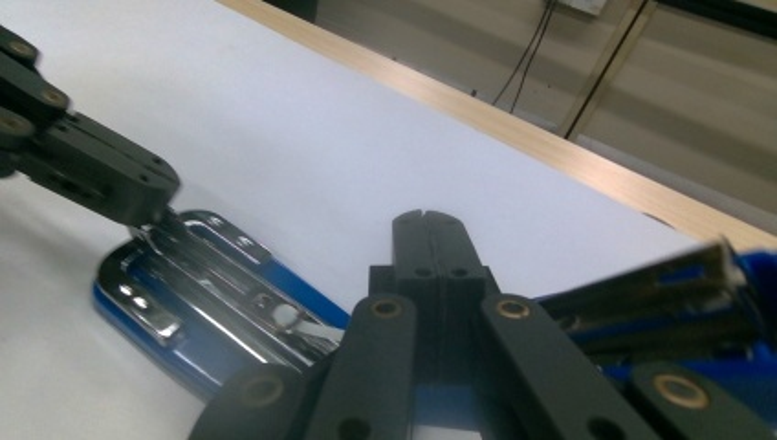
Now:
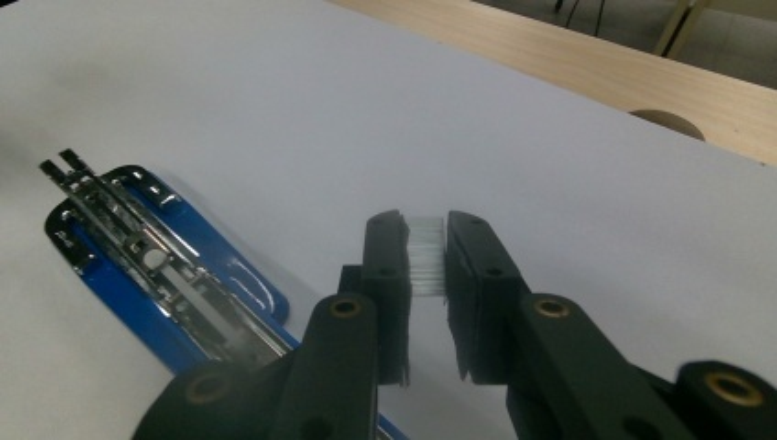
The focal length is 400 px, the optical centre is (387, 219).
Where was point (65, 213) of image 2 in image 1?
[124, 262]
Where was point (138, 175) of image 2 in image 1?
[216, 222]
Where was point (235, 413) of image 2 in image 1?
on the gripper
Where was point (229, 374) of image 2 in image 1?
on the gripper
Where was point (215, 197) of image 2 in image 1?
[296, 250]
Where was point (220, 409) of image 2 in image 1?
on the gripper
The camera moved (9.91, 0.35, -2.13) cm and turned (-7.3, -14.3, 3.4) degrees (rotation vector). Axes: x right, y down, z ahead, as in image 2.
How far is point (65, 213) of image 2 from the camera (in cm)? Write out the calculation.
Same point in image 1: (124, 262)
Lens distortion: small
Corrected for the turn = (124, 262) rotated by (7.3, 14.3, -3.4) degrees = (251, 220)
Shift in x = 251 - 65 = 186 px
Pixels from centre = 251 - 387 = -136 px
Depth = (focal length * move right - pixels from centre * move ahead) / shift = (400 * 9.91 - (-136) * (-2.13)) / 186 = (3964 - 289.68) / 186 = 3674.32 / 186 = 19.8 cm
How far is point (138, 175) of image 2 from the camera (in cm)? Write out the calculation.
Same point in image 1: (216, 222)
Lens distortion: small
Corrected for the turn = (216, 222) rotated by (7.3, 14.3, -3.4) degrees = (323, 179)
Shift in x = 323 - 138 = 185 px
Pixels from centre = 323 - 387 = -64 px
Depth = (focal length * move right - pixels from centre * move ahead) / shift = (400 * 9.91 - (-64) * (-2.13)) / 185 = (3964 - 136.32) / 185 = 3827.68 / 185 = 20.7 cm
